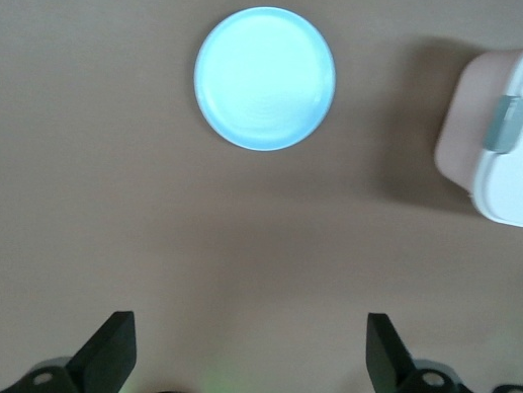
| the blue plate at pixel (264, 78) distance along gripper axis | 38.5 centimeters |
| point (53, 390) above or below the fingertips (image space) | below |
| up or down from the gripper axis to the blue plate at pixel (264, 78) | up |
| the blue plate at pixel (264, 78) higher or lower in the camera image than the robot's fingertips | higher |
